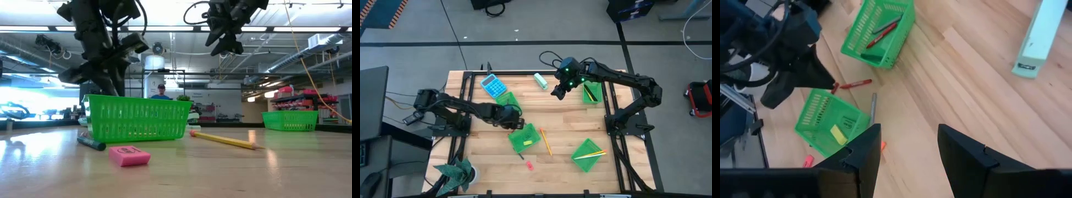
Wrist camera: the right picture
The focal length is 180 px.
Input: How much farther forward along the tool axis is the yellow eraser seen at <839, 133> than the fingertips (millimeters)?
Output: About 252 mm.
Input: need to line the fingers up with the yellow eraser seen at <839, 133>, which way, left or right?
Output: Left.
